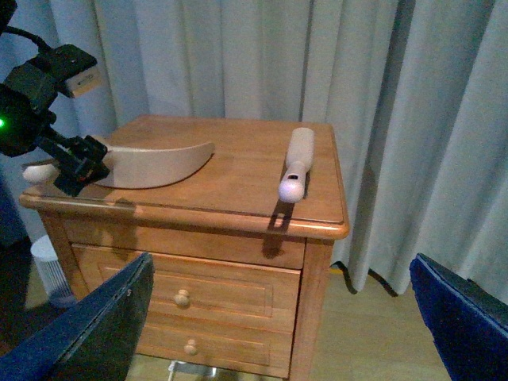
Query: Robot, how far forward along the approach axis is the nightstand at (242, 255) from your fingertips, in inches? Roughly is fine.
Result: 11 in
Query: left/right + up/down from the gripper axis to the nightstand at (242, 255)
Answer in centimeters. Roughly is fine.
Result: Left 3 cm, then down 24 cm
